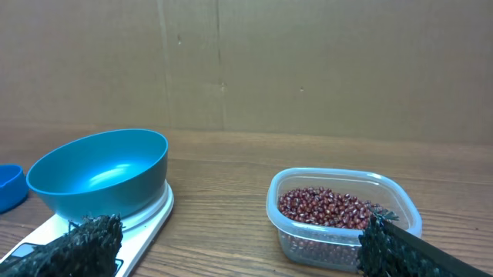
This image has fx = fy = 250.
- claw tip to the blue bowl at (98, 177) distance: 37.0cm
- required lateral move for the white scale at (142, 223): Left
